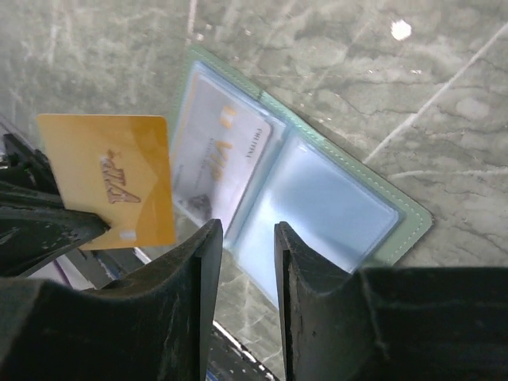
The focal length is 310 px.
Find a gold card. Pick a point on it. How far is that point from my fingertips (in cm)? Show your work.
Where the fingertips would meet: pixel (253, 223), depth ~ 14.9 cm
Gold card: pixel (107, 190), depth ~ 15.9 cm
Forward = object depth - fingertip depth = 15.9 - 14.9 = 1.0 cm
Right of the fingertips ~ -7.5 cm
Down from the fingertips ~ -1.5 cm
Straight-line distance = sqrt(forward**2 + right**2 + down**2) = sqrt(1.0**2 + (-7.5)**2 + (-1.5)**2) = 7.7 cm
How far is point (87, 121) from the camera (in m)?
0.135
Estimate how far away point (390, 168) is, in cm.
13.5
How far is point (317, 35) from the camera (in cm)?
13.9
